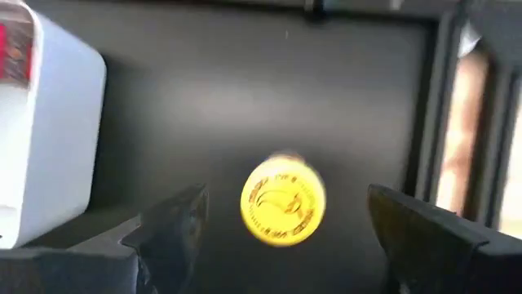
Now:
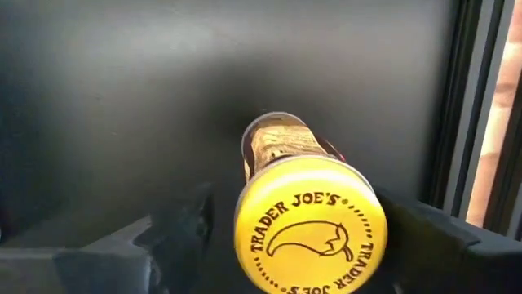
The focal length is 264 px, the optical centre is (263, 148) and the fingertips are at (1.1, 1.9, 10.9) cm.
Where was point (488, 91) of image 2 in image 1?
[440, 161]
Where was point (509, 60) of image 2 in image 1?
[458, 144]
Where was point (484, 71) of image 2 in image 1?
[433, 143]
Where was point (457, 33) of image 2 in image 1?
[419, 124]
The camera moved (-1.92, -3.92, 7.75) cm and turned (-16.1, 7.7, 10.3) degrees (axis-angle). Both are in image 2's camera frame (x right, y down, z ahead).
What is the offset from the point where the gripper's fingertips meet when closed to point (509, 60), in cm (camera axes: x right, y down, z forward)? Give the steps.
Match in image 1: (458, 144)
Lens distortion: small
Corrected for the turn = (458, 144) rotated by (16.1, -7.7, -10.3) degrees = (407, 40)
Disparity in x = 407 - 509 = -102 px
Pixels from centre = 407 - 263 = 144 px
Depth = (focal length * move right - pixels from centre * move ahead) / disparity = (264 * (-1.92) - 144 * 7.75) / (-102) = (-506.88 - 1116) / (-102) = -1622.88 / (-102) = 15.9 cm
Right of the camera ≈ 15.0 cm
Down from the camera ≈ -5.4 cm
From the fingertips = (right, down, depth) - fingertips = (15.0, -5.4, 15.9) - (1.1, 1.9, 10.9) = (13.9, -7.3, 5.0) cm
Between the fingers? no
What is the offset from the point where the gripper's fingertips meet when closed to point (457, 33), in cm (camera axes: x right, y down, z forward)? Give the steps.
Match in image 1: (419, 124)
Lens distortion: small
Corrected for the turn = (419, 124) rotated by (16.1, -7.7, -10.3) degrees = (371, 24)
Disparity in x = 371 - 457 = -86 px
Pixels from centre = 371 - 263 = 108 px
Depth = (focal length * move right - pixels from centre * move ahead) / disparity = (264 * (-1.92) - 108 * 7.75) / (-86) = (-506.88 - 837) / (-86) = -1343.88 / (-86) = 15.6 cm
Right of the camera ≈ 11.6 cm
Down from the camera ≈ -6.9 cm
From the fingertips = (right, down, depth) - fingertips = (11.6, -6.9, 15.6) - (1.1, 1.9, 10.9) = (10.5, -8.8, 4.7) cm
Between the fingers? no
